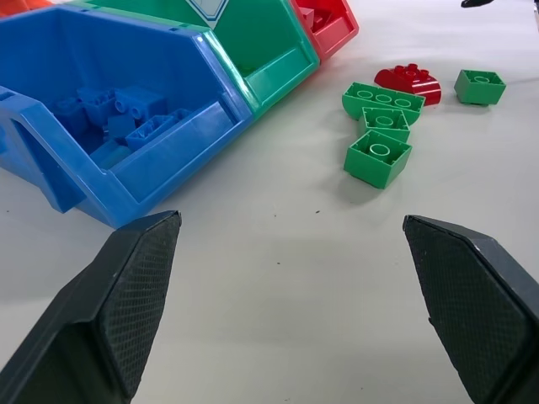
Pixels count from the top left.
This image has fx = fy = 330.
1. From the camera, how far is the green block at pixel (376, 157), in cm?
21.4 cm
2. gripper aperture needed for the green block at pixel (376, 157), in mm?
36 mm
